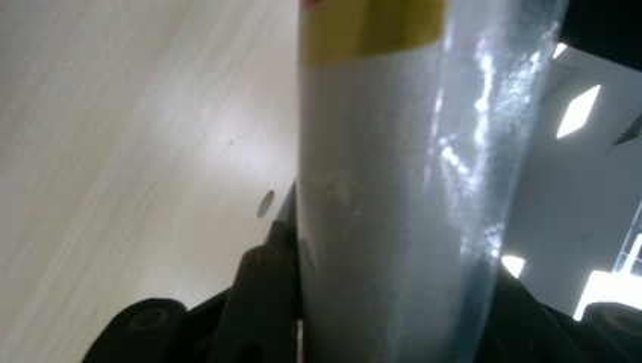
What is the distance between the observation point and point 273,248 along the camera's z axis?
0.265 ft

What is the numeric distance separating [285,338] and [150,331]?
0.97 inches

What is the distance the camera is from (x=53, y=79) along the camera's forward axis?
0.157m

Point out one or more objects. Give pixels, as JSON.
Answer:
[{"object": "bag", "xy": [394, 188]}]

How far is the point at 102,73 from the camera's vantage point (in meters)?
0.177

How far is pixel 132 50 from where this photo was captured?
0.615 ft

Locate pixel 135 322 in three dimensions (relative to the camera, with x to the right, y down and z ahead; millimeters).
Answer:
(-34, 26, 61)

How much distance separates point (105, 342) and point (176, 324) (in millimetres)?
11

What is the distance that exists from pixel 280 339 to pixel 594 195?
9.115 ft

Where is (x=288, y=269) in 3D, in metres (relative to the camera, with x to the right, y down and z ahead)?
(-0.007, 0.020, 0.073)

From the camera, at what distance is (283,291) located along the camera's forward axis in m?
0.067

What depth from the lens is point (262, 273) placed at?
2.83 inches

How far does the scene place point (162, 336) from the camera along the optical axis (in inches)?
2.28

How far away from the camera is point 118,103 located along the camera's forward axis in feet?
0.629
